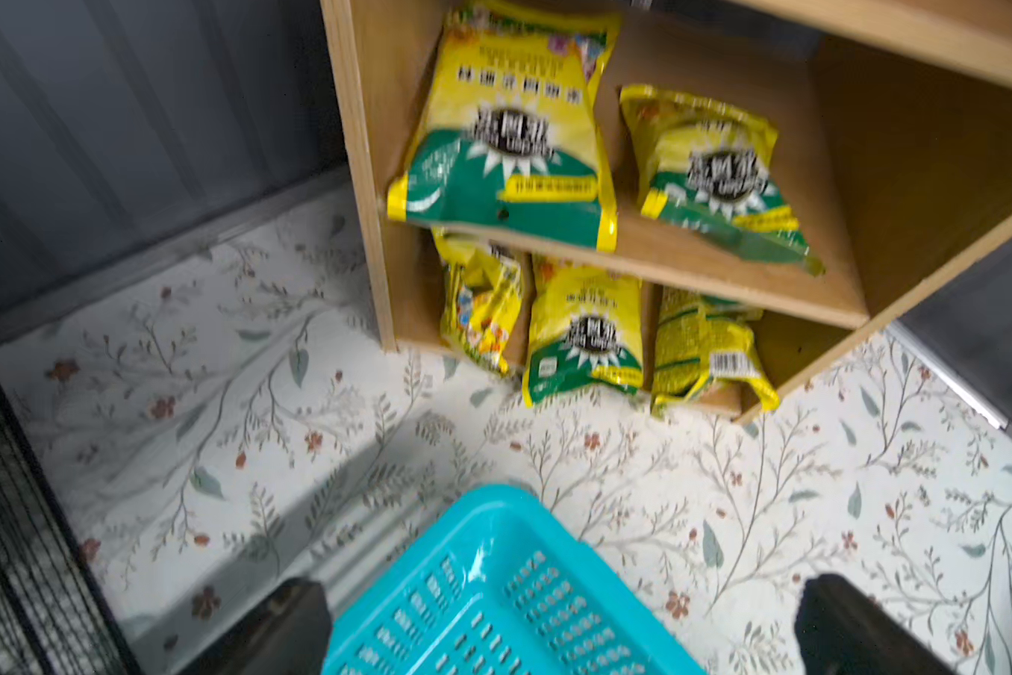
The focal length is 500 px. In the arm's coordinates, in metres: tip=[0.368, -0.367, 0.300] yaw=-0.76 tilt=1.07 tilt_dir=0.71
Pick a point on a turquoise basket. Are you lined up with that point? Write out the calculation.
Turquoise basket: pixel (499, 654)
Going straight down, the gripper lands at: (481, 652)
Offset right in the picture ≈ 0.012 m
Offset up in the picture ≈ -0.001 m
Picture right, in the arm's axes = (cos(yaw), sin(yaw)) = (cos(-0.76), sin(-0.76)) = (0.725, -0.689)
Picture up, in the arm's axes = (-sin(yaw), cos(yaw)) = (0.689, 0.725)
Move = offset right * picture right + offset up * picture up = 0.012 * (0.725, -0.689) + (-0.001) * (0.689, 0.725) = (0.008, -0.009) m
Goal = tip + move = (0.368, -0.367) + (0.008, -0.009) = (0.376, -0.376) m
Distance to move = sqrt(0.008^2 + (-0.009)^2) = 0.012 m
Lined up (within 0.02 m)? 0.012 < 0.02, so yes
